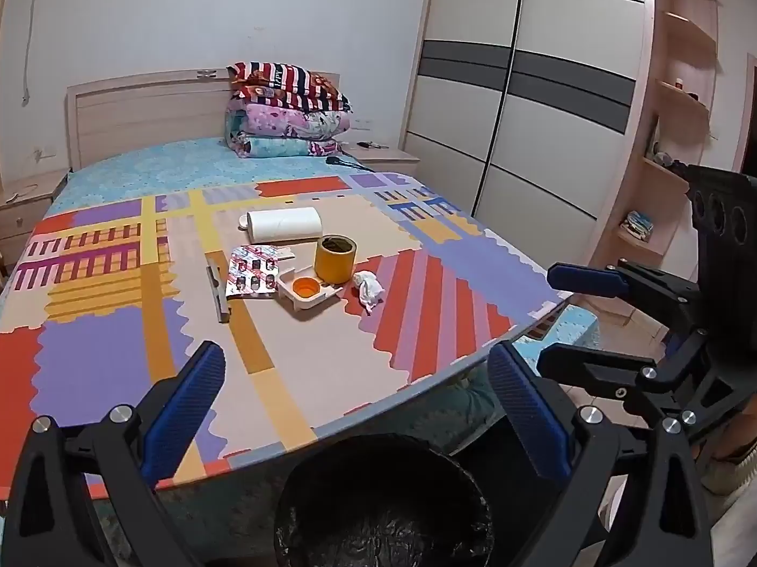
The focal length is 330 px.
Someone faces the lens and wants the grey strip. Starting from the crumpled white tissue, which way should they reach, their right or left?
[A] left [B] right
B
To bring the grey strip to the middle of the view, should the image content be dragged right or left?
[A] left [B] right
B
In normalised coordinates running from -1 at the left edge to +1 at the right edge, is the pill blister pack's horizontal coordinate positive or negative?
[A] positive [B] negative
B
